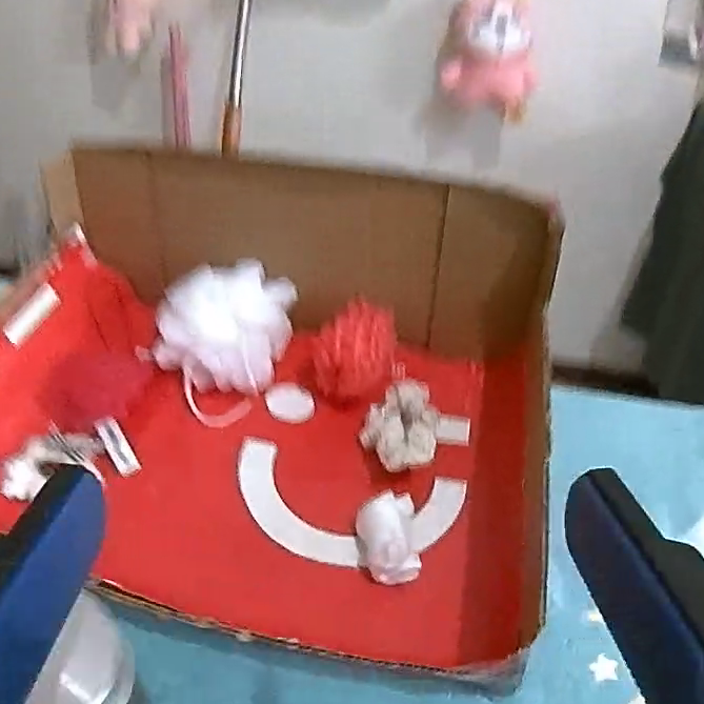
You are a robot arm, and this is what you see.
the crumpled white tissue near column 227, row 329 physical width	91 millimeters
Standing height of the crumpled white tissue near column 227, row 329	69 millimeters
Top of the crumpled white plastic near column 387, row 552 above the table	26 millimeters
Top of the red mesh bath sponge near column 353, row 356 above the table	60 millimeters
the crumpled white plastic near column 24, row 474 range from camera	341 millimeters
